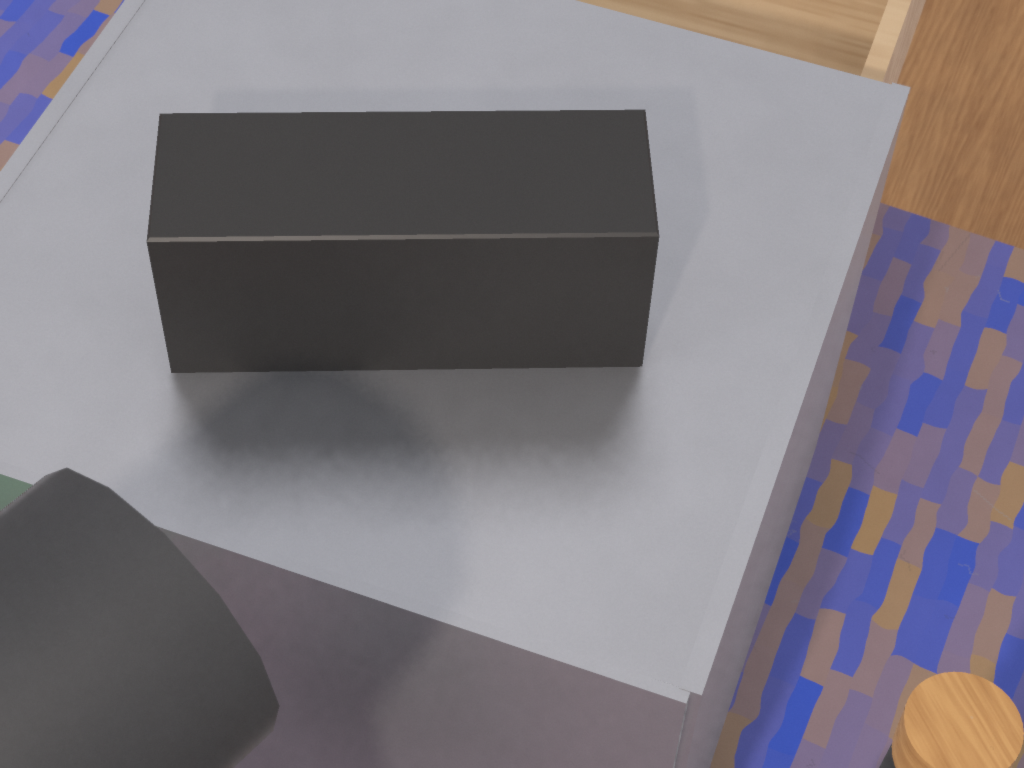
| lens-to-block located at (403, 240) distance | 52.8cm. |
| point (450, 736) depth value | 57.6cm. |
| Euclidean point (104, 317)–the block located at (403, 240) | 11.1cm. |
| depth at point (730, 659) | 62.2cm. |
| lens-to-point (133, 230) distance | 60.6cm. |
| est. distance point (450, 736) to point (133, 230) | 18.5cm. |
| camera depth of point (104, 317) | 58.4cm. |
